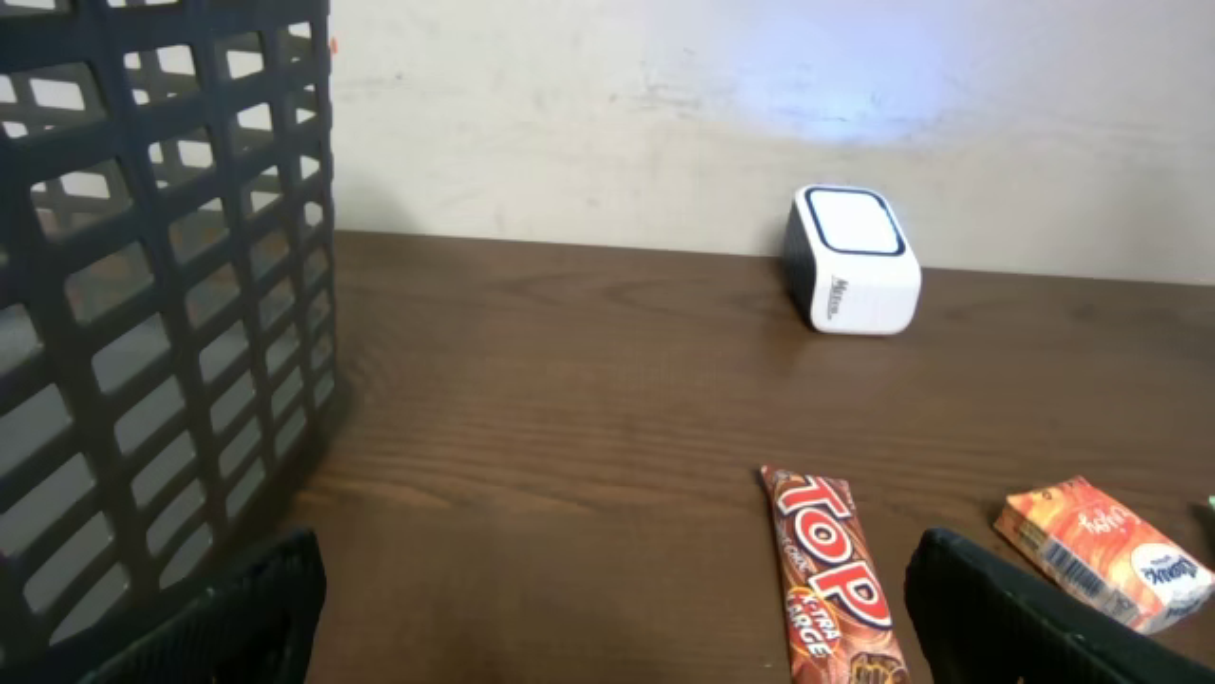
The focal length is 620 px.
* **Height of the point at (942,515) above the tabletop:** 0 millimetres
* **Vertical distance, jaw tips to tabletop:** 167 millimetres
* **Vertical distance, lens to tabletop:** 246 millimetres
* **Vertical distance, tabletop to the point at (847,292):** 39 millimetres
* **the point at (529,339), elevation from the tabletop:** 0 millimetres
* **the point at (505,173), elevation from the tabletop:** 65 millimetres
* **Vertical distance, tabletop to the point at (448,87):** 138 millimetres
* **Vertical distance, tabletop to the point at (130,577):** 74 millimetres
